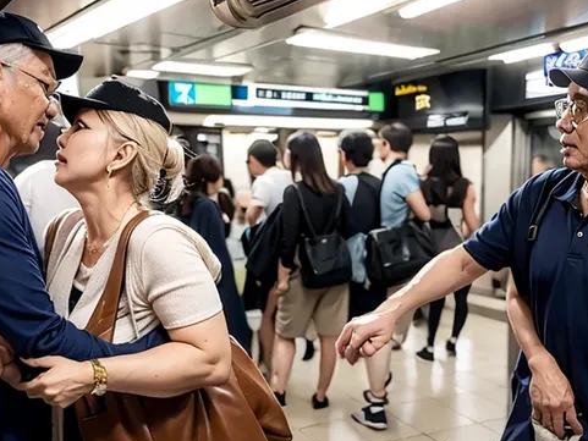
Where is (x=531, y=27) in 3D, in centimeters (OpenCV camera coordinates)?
(169, -137, 425)

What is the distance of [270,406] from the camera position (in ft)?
4.79

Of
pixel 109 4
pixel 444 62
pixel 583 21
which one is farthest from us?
pixel 444 62

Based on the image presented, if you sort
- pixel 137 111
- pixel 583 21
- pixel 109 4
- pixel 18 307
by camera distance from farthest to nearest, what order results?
pixel 583 21
pixel 109 4
pixel 137 111
pixel 18 307

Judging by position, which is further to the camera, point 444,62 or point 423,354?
point 444,62

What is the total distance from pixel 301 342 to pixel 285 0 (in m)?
3.64

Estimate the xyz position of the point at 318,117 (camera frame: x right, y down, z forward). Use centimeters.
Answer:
(29, -121, 706)

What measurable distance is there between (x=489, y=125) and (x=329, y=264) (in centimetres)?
344

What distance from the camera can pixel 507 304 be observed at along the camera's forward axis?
174 cm

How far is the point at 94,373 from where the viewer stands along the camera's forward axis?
1140 millimetres

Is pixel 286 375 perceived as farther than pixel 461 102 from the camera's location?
No

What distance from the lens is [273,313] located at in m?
4.34

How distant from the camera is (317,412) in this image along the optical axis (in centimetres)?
381

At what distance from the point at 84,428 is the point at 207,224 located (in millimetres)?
2304

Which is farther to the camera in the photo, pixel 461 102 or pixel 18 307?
pixel 461 102

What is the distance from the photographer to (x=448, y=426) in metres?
3.57

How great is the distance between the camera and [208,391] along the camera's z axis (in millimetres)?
1327

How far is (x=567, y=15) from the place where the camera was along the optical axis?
390cm

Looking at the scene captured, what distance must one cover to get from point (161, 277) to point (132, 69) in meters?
4.73

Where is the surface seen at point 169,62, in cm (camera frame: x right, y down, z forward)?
(-109, -138, 530)

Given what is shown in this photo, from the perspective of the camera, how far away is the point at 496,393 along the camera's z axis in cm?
411

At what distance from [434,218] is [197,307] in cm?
373

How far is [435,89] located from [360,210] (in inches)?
134
